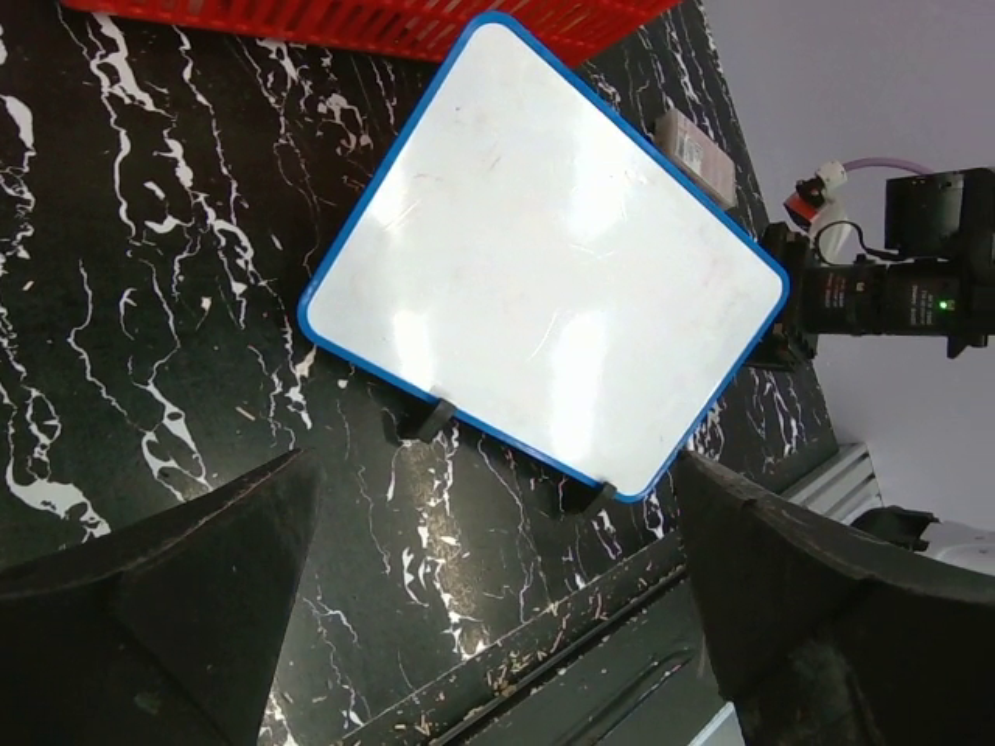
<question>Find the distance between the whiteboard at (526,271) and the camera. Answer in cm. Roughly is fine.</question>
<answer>38 cm</answer>
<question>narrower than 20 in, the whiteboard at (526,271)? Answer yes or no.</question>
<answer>yes</answer>
